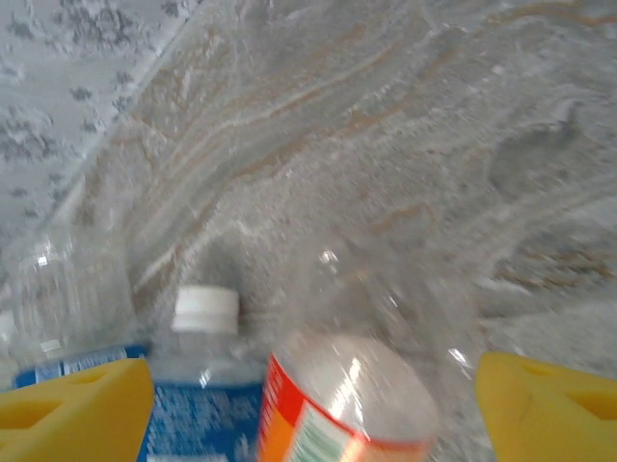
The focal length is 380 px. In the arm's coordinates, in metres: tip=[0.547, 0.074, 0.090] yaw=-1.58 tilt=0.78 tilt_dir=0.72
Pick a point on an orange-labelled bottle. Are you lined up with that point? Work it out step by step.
Orange-labelled bottle: pixel (347, 404)
Spot straight below the gripper: (347, 359)
Offset right in the picture ≈ 0.001 m
Offset up in the picture ≈ -0.011 m
Picture right, in the arm's axes = (cos(yaw), sin(yaw)) = (cos(-1.58), sin(-1.58)) = (-0.009, -1.000)
Picture up, in the arm's axes = (-sin(yaw), cos(yaw)) = (1.000, -0.009)
Move = offset right × picture right + offset up × picture up = 0.001 × (-0.009, -1.000) + (-0.011) × (1.000, -0.009) = (-0.011, -0.001) m
Goal = tip + move = (0.547, 0.074) + (-0.011, -0.001) = (0.536, 0.073) m
Length of the move = √((-0.011)² + (-0.001)²) = 0.011 m
Lined up (within 0.02 m)? 0.011 < 0.02, so yes
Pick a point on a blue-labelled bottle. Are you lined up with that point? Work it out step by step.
Blue-labelled bottle: pixel (198, 395)
Spot straight below the gripper: (347, 359)
Offset right in the picture ≈ -0.070 m
Offset up in the picture ≈ -0.022 m
Picture right, in the arm's axes = (cos(yaw), sin(yaw)) = (cos(-1.58), sin(-1.58)) = (-0.009, -1.000)
Picture up, in the arm's axes = (-sin(yaw), cos(yaw)) = (1.000, -0.009)
Move = offset right × picture right + offset up × picture up = -0.070 × (-0.009, -1.000) + (-0.022) × (1.000, -0.009) = (-0.021, 0.070) m
Goal = tip + move = (0.547, 0.074) + (-0.021, 0.070) = (0.526, 0.144) m
Length of the move = √((-0.021)² + 0.070²) = 0.073 m
Lined up (within 0.02 m)? 0.073 ≥ 0.02, so no
